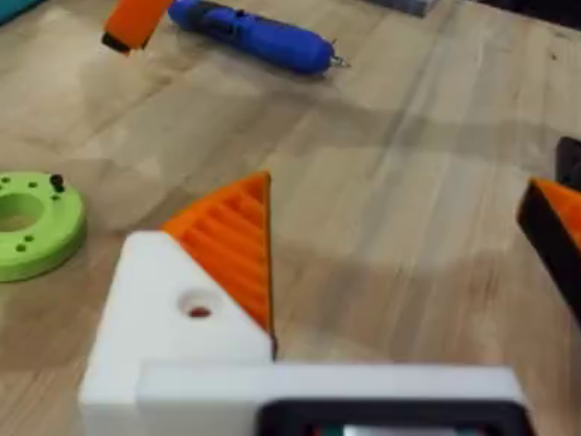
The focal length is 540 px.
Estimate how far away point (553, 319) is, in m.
0.378
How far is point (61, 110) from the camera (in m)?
0.487
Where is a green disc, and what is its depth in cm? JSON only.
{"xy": [9, 226], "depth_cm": 36.4}
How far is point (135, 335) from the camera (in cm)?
11.8
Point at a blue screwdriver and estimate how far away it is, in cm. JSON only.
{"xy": [280, 42], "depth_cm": 58.8}
